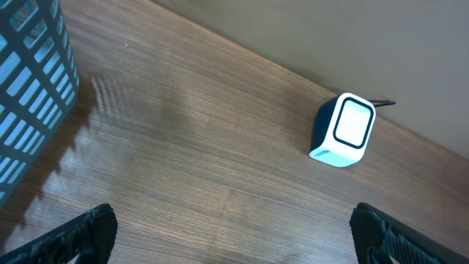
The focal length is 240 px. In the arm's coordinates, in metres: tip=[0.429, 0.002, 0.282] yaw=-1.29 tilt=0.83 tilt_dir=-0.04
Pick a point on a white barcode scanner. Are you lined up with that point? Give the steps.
White barcode scanner: pixel (346, 116)
Where the gripper would land if lowered straight down: (171, 212)
Gap right in the image: about 0.285 m
Gap up in the image: about 0.166 m
Image right, in the arm's axes = (cos(yaw), sin(yaw)) = (cos(-1.29), sin(-1.29)) = (0.277, -0.961)
Image up, in the arm's axes = (-sin(yaw), cos(yaw)) = (0.961, 0.277)
Move = gap right * image right + gap up * image up = 0.285 * (0.277, -0.961) + 0.166 * (0.961, 0.277) = (0.238, -0.228) m
Target = tip + move = (0.429, 0.002) + (0.238, -0.228) = (0.667, -0.226) m
Length of the move = sqrt(0.238^2 + (-0.228)^2) = 0.330 m
Lined up (within 0.02 m)? 0.330 >= 0.02, so no
